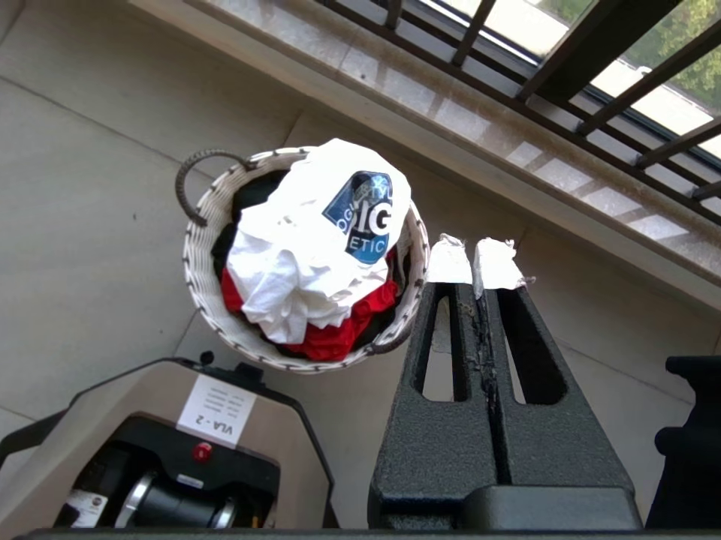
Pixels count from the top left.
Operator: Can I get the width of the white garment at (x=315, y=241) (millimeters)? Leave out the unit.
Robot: 211
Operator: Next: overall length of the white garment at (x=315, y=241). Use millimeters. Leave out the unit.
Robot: 309
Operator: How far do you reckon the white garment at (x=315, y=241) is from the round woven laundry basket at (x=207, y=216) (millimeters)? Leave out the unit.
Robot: 249
